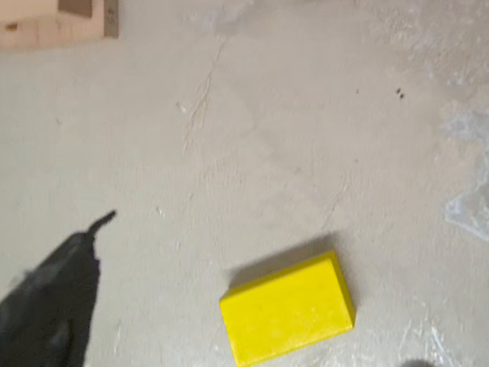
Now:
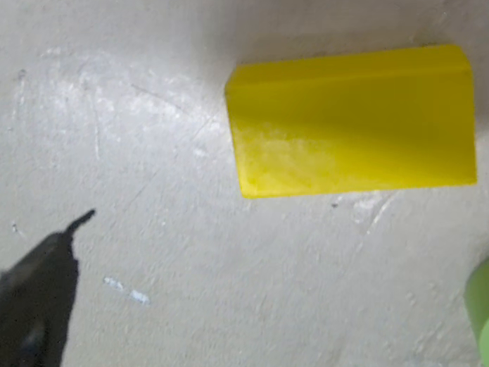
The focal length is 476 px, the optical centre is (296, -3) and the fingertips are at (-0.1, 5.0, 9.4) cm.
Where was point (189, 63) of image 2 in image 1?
[204, 293]
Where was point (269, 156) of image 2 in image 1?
[247, 337]
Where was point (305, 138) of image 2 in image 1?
[262, 321]
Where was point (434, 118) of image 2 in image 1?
[325, 292]
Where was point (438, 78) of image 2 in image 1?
[324, 267]
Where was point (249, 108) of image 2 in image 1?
[232, 310]
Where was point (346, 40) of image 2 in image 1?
[279, 260]
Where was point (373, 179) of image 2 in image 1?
[302, 339]
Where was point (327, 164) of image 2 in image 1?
[277, 335]
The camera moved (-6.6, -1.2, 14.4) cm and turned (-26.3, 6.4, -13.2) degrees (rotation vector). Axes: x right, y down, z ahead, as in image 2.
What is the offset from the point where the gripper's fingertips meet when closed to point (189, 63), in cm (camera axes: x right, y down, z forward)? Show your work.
In image 1: (204, 293)
Lens distortion: small, but non-square pixels can throw off triangulation
Depth by eye ≈ 13.4 cm
Right of the camera ≈ -3.0 cm
Down from the camera ≈ 1.7 cm
From the fingertips = (right, down, depth) - fingertips = (-3.0, 1.7, 13.4) - (-0.1, 5.0, 9.4) = (-2.9, -3.3, 4.0) cm
Is that point where the fingertips would close? no
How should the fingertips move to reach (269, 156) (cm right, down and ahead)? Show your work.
In image 1: (247, 337)
Lens distortion: small
Corrected for the turn = (247, 337) rotated by (26.3, -6.4, 13.2) degrees = (163, 58)
Shift in x = 163 - 269 = -106 px
Pixels from centre = 163 - 296 = -133 px
Depth = (focal length × move right - pixels from centre × move ahead) / shift = (476 × (-6.6) - (-133) × 14.4) / (-106) = (-3141.6 - (-1915.2)) / (-106) = -1226.4 / (-106) = 11.6 cm
Right of the camera ≈ -0.6 cm
Down from the camera ≈ 3.6 cm
From the fingertips = (right, down, depth) - fingertips = (-0.6, 3.6, 11.6) - (-0.1, 5.0, 9.4) = (-0.5, -1.4, 2.2) cm
Is that point where the fingertips would close? no
